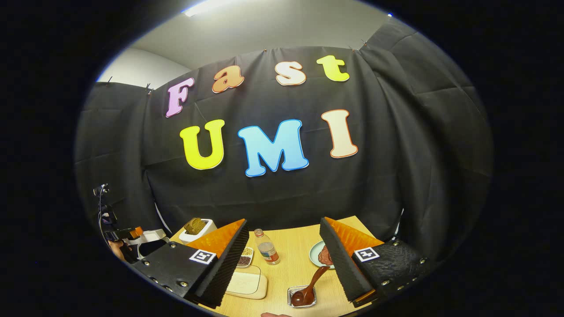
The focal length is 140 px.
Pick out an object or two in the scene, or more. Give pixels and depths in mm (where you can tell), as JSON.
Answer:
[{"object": "small metal holder", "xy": [291, 300]}, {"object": "wooden table", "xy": [291, 246], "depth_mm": 546}, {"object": "small bottle", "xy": [266, 246], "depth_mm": 418}, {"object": "wooden spoon", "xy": [308, 291]}, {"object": "toaster", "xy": [188, 237], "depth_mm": 430}, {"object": "plate", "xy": [318, 257], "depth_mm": 428}]

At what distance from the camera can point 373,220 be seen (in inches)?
27.49

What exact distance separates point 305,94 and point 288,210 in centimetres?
81.1

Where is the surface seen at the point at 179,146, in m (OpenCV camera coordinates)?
(-0.701, -0.113, 0.774)

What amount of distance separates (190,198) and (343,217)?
3.385ft

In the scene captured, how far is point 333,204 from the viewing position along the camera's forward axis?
0.78 metres

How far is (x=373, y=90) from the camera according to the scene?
0.74 m

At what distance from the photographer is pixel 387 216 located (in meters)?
0.67

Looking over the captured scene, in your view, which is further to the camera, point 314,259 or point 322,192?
point 322,192

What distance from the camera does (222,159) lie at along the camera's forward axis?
0.79 meters

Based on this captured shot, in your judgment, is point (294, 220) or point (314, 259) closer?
point (314, 259)

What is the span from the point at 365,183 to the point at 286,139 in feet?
1.91

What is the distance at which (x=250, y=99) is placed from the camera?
30.92 inches

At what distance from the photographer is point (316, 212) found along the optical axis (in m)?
0.79

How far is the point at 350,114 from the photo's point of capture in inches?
30.96

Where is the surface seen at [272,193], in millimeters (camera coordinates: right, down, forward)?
(-64, 209, 797)

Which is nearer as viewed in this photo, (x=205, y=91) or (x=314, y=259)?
(x=314, y=259)

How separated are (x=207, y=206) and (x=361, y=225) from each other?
929 mm
